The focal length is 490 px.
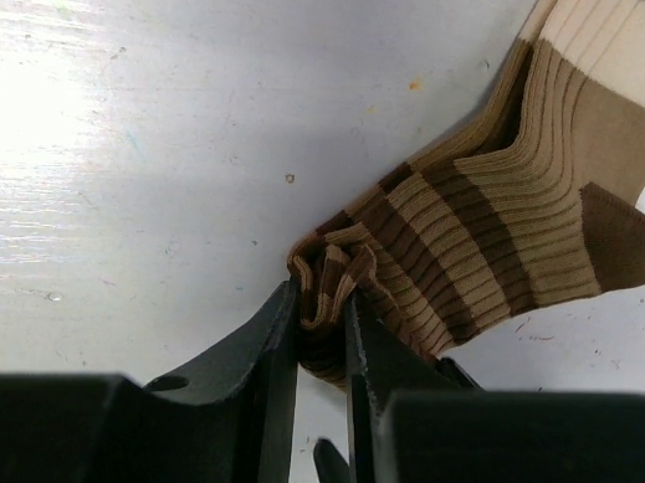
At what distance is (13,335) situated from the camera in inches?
5.73

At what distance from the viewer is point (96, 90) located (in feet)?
0.381

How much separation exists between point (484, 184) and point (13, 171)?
0.128 m

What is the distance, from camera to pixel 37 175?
0.405 feet

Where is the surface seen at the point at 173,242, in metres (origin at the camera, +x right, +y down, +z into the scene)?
(-0.043, 0.000, 0.142)

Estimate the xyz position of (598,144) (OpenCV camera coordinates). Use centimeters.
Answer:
(8.8, -3.1, 15.0)

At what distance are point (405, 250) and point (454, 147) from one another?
3.6 centimetres

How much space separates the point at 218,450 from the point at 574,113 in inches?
5.45

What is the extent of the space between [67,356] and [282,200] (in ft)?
0.274

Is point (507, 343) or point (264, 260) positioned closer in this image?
point (264, 260)

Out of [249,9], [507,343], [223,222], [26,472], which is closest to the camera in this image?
[26,472]

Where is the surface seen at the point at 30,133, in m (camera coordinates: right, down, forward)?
(-0.070, -0.026, 0.118)

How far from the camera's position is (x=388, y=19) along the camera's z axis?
12.3cm

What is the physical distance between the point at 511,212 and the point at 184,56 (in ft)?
0.348

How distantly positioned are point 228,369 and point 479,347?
0.145m

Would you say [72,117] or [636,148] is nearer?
[72,117]

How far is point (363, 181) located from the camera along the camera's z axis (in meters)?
0.147

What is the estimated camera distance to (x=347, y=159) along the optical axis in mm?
142

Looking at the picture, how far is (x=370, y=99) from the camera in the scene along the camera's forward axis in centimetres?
13.4

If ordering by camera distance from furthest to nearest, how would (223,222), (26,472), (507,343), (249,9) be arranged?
(507,343), (223,222), (249,9), (26,472)

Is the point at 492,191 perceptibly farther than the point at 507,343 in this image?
No

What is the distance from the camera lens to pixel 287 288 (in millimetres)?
137

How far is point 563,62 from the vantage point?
5.32 inches
